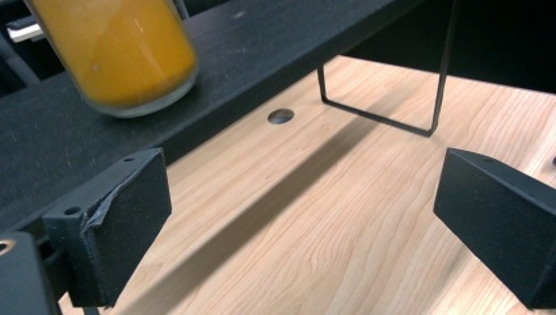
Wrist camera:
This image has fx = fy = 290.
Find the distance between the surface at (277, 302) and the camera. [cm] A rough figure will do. 24 centimetres
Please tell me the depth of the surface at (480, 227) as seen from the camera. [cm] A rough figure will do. 8 centimetres
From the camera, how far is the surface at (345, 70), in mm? 544 millimetres
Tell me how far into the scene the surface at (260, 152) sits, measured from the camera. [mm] 399 millimetres
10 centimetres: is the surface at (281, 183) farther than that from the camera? Yes
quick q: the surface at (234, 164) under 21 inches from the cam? Yes
